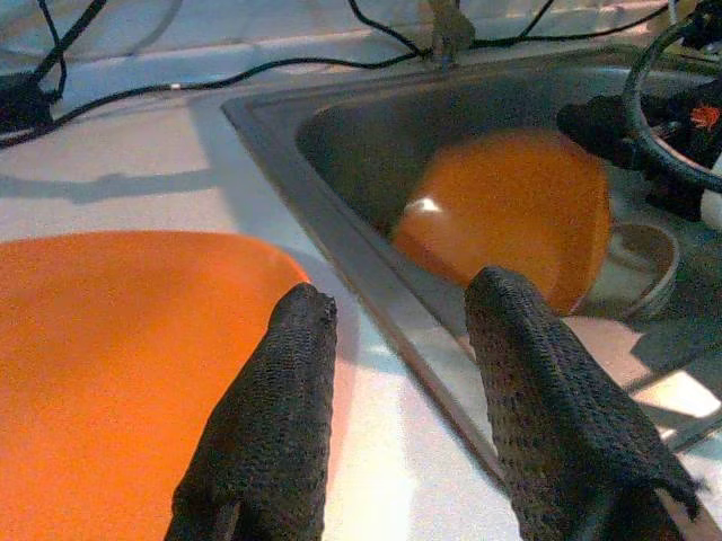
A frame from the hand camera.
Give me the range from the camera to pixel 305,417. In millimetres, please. 64 mm from the camera.
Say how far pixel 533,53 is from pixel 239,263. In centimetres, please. Around 52.2 cm, point to point.
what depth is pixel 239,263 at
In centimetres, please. That's 20.5 cm.
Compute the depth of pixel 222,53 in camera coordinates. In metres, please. Somewhere near 0.448 m.
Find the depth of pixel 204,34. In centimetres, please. Close to 43.7 cm.
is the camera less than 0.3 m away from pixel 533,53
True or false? false
